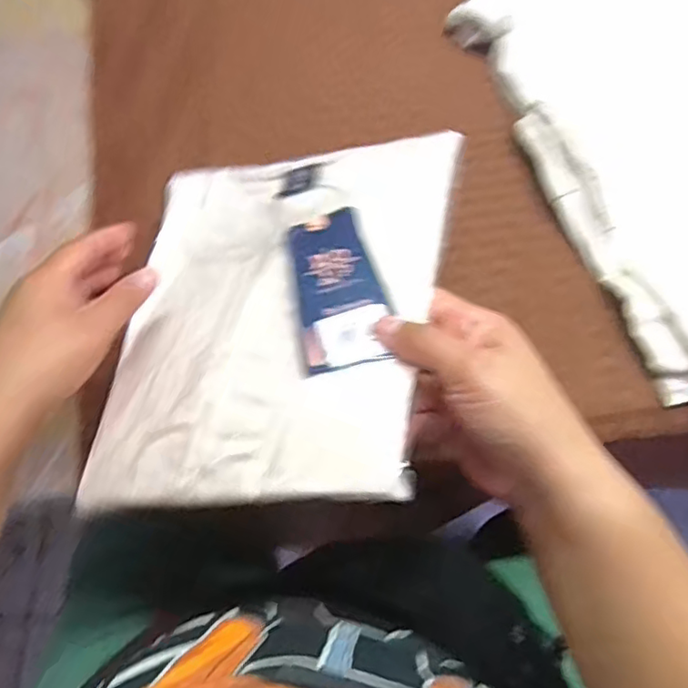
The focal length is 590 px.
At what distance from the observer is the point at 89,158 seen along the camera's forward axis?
467 mm

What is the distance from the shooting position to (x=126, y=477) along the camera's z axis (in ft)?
1.047

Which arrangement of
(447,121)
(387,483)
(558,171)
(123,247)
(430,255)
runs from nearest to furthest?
(387,483)
(430,255)
(123,247)
(558,171)
(447,121)

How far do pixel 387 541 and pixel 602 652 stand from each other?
17.3cm

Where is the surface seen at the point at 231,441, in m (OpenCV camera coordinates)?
(-0.055, 0.048, 0.290)

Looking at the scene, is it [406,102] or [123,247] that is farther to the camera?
[406,102]

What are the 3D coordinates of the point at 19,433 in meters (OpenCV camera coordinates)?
(-0.163, 0.045, 0.298)

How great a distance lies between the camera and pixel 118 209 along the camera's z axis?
45.2cm

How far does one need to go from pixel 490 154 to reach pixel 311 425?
12.16 inches

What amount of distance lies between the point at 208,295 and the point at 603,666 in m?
0.284

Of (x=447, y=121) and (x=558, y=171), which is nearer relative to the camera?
(x=558, y=171)

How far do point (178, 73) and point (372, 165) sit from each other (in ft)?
0.727

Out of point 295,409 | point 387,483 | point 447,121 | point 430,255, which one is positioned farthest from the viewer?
point 447,121

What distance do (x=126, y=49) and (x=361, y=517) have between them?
1.407 ft

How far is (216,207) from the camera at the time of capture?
1.400 ft

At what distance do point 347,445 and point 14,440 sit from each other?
0.554 feet

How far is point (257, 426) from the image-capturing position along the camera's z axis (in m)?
0.290

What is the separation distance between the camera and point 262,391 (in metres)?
0.298

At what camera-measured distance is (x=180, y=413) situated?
320mm

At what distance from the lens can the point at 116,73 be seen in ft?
1.619

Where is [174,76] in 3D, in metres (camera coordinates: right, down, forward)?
(-0.142, -0.224, 0.498)

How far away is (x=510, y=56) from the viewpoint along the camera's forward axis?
48.7 centimetres
